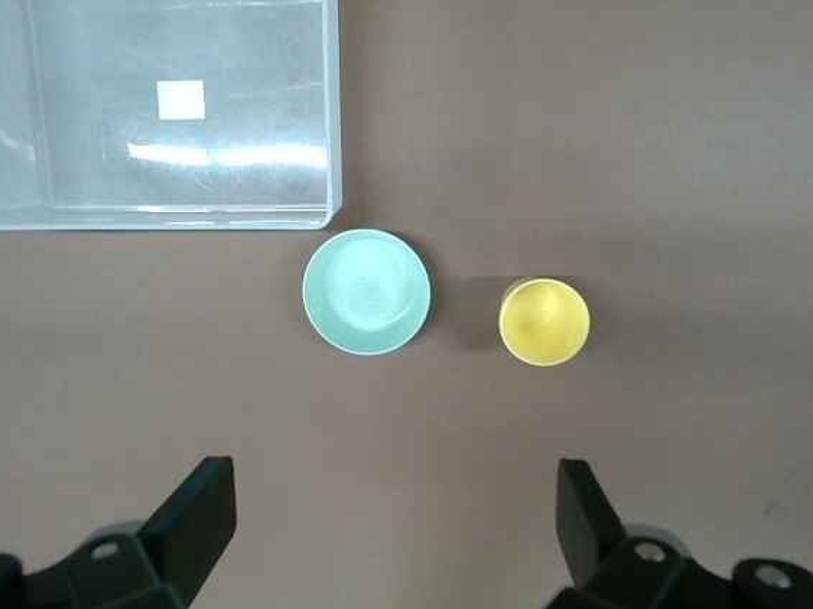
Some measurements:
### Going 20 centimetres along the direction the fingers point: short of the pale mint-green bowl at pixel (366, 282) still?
Yes

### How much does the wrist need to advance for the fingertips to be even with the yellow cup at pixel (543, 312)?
38.7 centimetres

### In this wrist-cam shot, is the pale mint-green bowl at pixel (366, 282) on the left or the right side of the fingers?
Left

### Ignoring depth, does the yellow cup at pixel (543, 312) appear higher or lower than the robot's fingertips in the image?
Higher

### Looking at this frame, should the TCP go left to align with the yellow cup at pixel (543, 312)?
No

